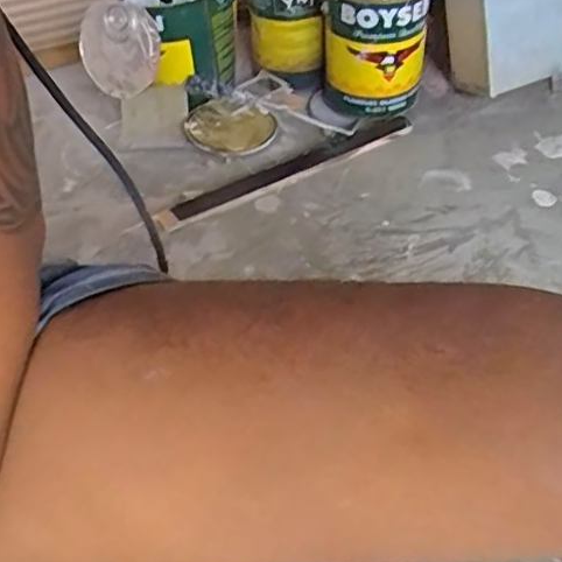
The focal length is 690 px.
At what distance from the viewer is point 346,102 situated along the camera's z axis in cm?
118.2

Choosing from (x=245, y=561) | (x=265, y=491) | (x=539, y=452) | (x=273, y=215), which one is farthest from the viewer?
(x=273, y=215)

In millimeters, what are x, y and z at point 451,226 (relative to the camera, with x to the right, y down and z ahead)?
(245, -78, 980)

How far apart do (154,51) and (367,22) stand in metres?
0.349

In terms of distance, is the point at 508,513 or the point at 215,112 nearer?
the point at 508,513

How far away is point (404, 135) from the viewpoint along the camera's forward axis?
1.129 meters

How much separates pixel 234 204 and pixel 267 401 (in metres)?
0.769

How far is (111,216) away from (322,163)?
1.133 feet

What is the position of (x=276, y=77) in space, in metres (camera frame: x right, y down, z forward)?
(-0.007, -0.374, 1.242)

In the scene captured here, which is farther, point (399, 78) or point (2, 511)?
point (399, 78)

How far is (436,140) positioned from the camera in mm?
1146

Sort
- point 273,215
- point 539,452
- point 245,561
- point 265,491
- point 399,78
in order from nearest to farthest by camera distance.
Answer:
point 539,452 → point 265,491 → point 245,561 → point 273,215 → point 399,78

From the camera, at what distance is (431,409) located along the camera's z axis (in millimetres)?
246

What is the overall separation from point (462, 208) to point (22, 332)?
779 millimetres

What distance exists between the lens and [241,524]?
0.295 m

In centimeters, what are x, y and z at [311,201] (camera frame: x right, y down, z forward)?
(4.7, -12.1, 103.2)

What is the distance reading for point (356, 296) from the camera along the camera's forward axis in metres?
0.294

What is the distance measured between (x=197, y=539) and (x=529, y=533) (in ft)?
0.465

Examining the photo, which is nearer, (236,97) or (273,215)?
(273,215)

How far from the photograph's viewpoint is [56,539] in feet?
1.086

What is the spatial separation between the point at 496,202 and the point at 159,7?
0.615 m

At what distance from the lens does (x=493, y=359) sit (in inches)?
9.64

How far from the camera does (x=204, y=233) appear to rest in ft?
3.263
